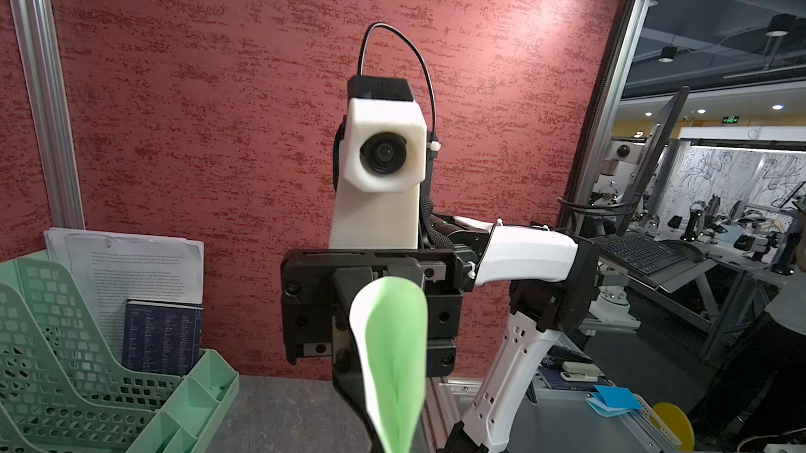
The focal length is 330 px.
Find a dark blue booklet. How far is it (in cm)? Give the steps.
Location: (160, 325)
Endpoints: (159, 373), (165, 302)
Size in pixels = sqrt((165 - 159)^2 + (373 - 302)^2) = 71 px
True size: about 12.9 cm
Distance = focal length * true size / size in pixels = 330 * 12.9 / 71 = 60.0 cm
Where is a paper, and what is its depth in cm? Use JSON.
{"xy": [121, 267], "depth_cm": 61.7}
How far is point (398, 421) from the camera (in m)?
0.082
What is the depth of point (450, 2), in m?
0.609
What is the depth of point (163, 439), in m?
0.541
